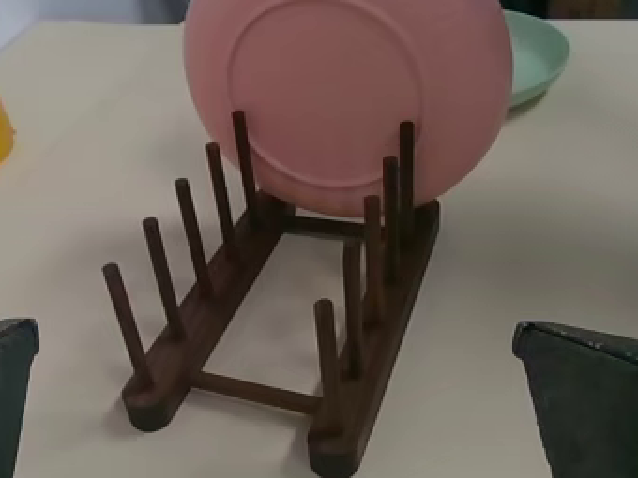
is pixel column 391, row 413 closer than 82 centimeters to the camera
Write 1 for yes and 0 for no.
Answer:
1
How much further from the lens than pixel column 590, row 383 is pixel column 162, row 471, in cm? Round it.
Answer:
23
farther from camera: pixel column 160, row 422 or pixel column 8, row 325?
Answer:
pixel column 160, row 422
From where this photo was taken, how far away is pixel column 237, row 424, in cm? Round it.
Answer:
34
